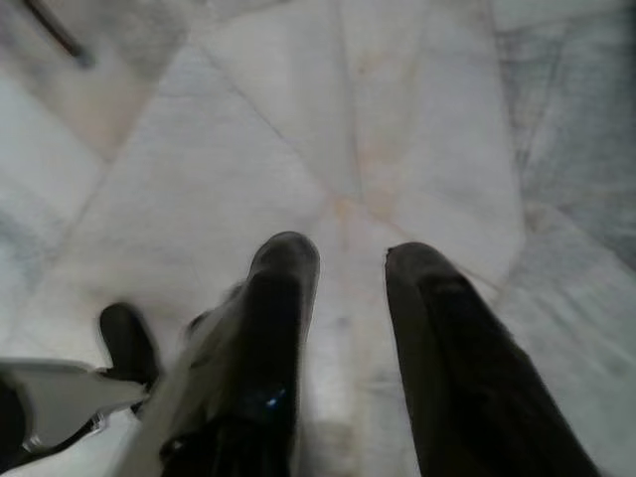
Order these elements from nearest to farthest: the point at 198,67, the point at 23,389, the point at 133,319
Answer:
the point at 23,389 → the point at 133,319 → the point at 198,67

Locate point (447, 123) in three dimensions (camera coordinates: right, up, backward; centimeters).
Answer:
(21.7, 18.1, -65.5)

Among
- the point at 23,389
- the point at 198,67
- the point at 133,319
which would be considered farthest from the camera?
the point at 198,67

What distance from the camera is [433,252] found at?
0.095m

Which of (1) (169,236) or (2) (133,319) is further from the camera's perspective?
(1) (169,236)

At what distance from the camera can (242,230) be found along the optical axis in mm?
641

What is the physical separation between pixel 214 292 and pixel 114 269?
0.523 ft

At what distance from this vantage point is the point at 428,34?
653 millimetres

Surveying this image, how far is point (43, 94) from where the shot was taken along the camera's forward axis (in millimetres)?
625

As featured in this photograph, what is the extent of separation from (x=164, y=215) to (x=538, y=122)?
63.1cm

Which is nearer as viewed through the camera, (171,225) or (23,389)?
(23,389)

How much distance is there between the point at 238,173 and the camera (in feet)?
2.098

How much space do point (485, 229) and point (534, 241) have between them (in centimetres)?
8.7

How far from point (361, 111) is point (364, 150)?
0.206ft

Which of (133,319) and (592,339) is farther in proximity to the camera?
(592,339)

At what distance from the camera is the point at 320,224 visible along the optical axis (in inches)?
25.45

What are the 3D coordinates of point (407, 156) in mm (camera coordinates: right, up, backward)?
(151, 126, -652)

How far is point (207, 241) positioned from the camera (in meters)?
0.639

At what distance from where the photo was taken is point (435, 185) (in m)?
0.655

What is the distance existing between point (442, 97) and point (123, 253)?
571 mm

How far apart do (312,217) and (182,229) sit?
20.7 centimetres

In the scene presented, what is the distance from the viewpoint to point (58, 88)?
626 mm

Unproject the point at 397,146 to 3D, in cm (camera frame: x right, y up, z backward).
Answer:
(13.4, 14.2, -65.1)
